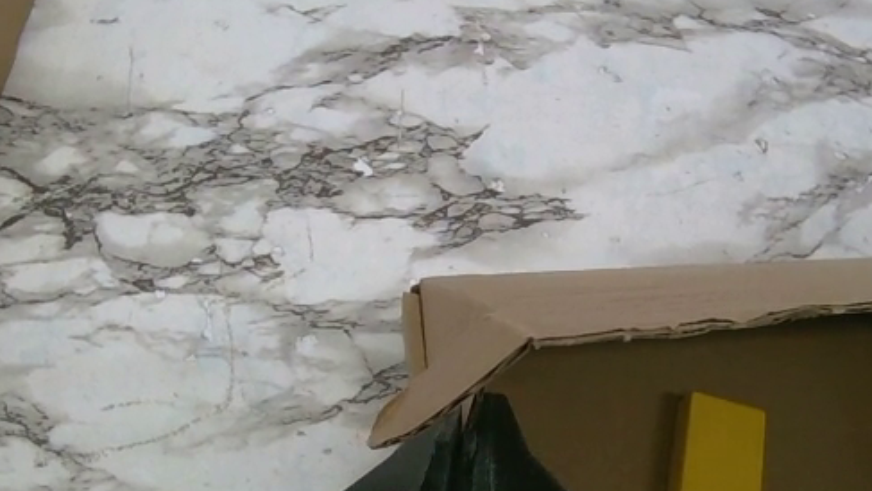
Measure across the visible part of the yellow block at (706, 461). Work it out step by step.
True size ~ 3.1 cm
Edges: (672, 460), (761, 465)
Size in pixels = sqrt((761 - 672)**2 + (465 - 460)**2) = 89 px
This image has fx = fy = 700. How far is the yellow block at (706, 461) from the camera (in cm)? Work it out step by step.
Distance = focal length * true size / size in pixels = 700 * 3.1 / 89 = 24.4 cm
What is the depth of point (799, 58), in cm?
35.9
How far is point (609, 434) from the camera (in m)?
0.253
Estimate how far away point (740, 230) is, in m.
0.306
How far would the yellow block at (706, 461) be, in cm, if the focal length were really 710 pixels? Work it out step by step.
Distance = focal length * true size / size in pixels = 710 * 3.1 / 89 = 24.7 cm
